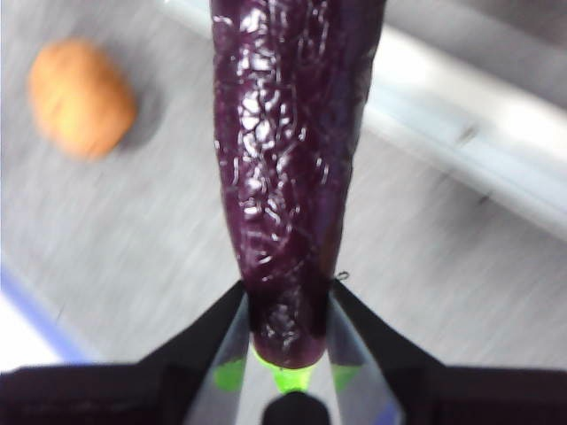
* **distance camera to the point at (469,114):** 0.232m.
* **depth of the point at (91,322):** 0.327m.
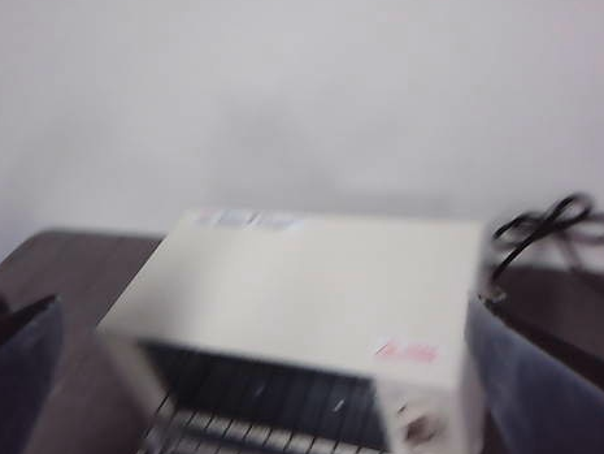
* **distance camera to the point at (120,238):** 1.067m.
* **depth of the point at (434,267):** 0.559m.
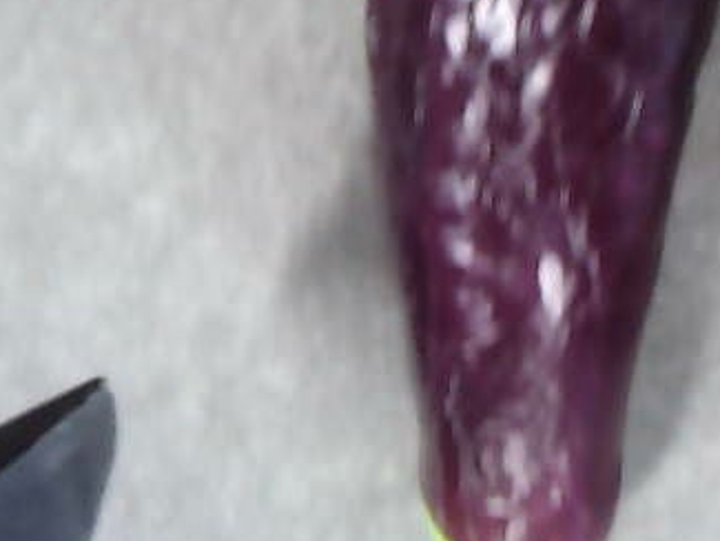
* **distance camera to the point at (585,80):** 0.097m.
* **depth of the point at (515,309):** 0.109m.
